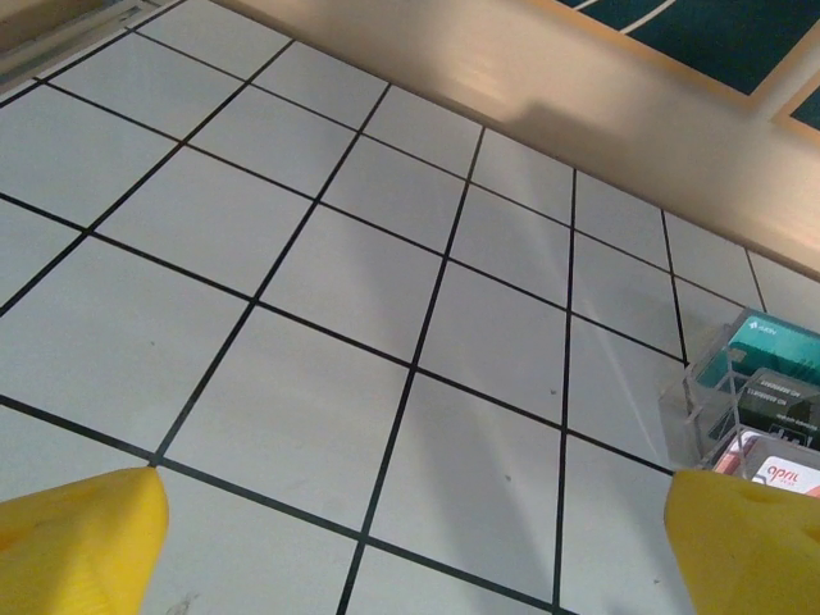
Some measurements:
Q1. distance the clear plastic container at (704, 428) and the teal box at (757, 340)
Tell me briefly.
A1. 2.5 inches or so.

